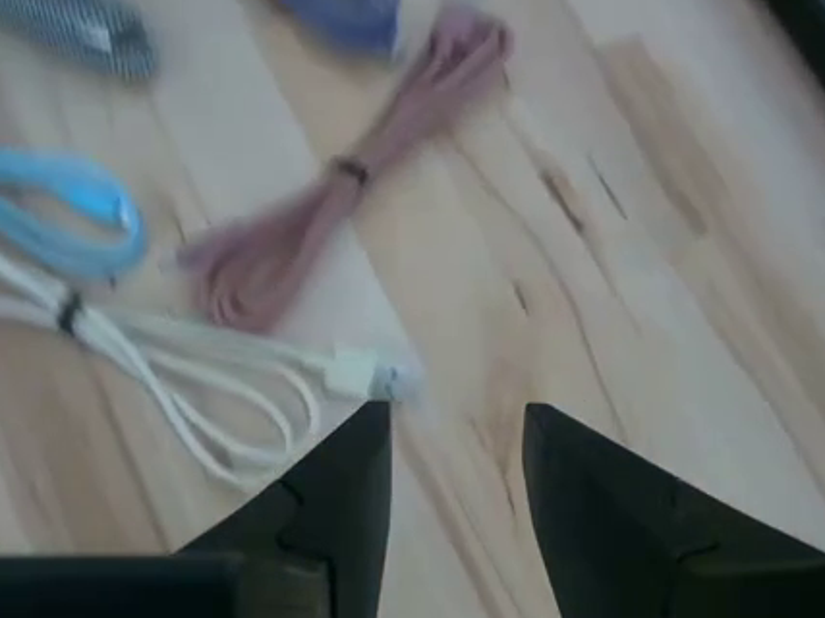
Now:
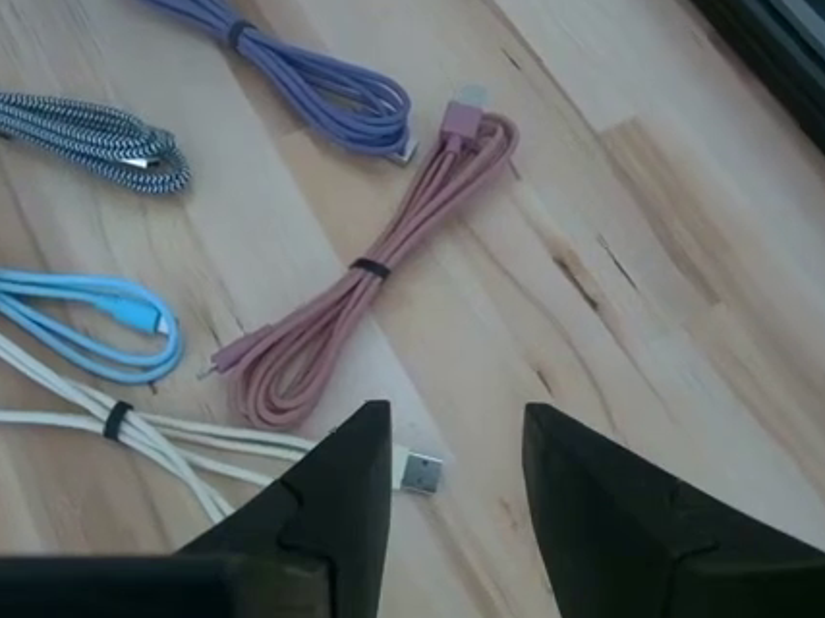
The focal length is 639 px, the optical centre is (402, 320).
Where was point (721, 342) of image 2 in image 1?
[703, 274]
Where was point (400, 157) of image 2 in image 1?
[388, 53]
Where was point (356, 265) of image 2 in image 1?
[335, 168]
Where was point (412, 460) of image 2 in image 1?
[381, 371]
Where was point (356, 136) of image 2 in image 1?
[342, 24]
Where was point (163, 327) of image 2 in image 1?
[124, 217]
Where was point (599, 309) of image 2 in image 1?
[583, 232]
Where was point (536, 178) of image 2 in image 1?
[527, 89]
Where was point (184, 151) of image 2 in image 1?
[151, 27]
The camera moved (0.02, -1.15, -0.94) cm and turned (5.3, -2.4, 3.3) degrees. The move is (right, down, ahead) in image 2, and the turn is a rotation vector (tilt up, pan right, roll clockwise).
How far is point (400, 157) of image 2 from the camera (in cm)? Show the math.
In image 1: (388, 53)
Lens distortion: small
Corrected for the turn = (388, 53) rotated by (-5.3, 2.4, -3.3) degrees = (402, 121)
Shift in y = 121 - 157 = -36 px
Pixels from centre = 121 - 320 = -199 px
Depth = (focal length * move down - pixels from centre * move ahead) / shift = (639 * (-1.15) - (-199) * (-0.94)) / (-36) = (-734.85 - 187.06) / (-36) = -921.91 / (-36) = 25.6 cm
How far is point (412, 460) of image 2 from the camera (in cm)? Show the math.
In image 1: (381, 371)
Lens distortion: small
Corrected for the turn = (381, 371) rotated by (-5.3, 2.4, -3.3) degrees = (412, 431)
Shift in y = 431 - 460 = -29 px
Pixels from centre = 431 - 320 = 111 px
Depth = (focal length * move down - pixels from centre * move ahead) / shift = (639 * (-1.15) - 111 * (-0.94)) / (-29) = (-734.85 - (-104.34)) / (-29) = -630.51 / (-29) = 21.7 cm
